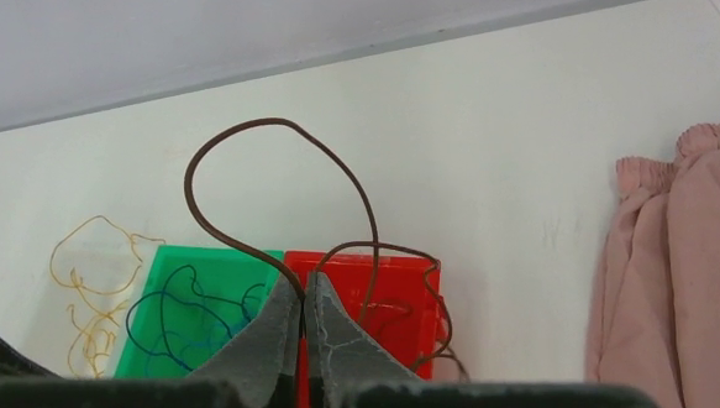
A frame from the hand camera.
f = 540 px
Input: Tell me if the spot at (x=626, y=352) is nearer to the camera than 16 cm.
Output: no
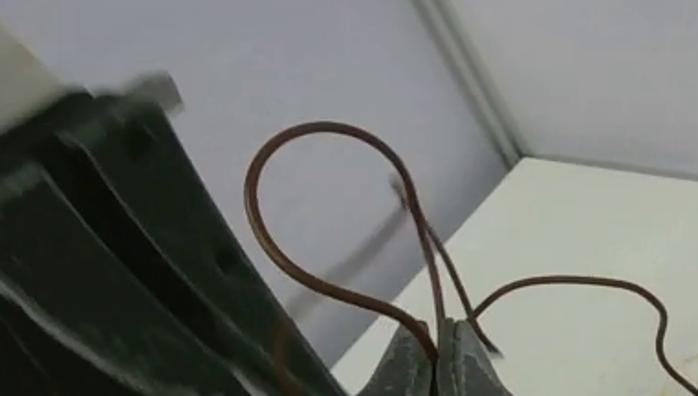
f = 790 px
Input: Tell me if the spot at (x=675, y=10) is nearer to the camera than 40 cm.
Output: no
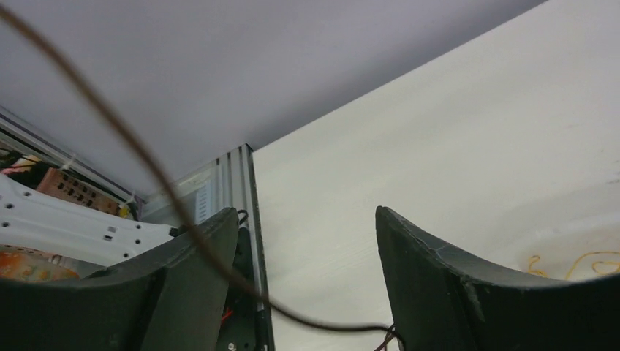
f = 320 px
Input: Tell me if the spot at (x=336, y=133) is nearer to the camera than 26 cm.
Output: no
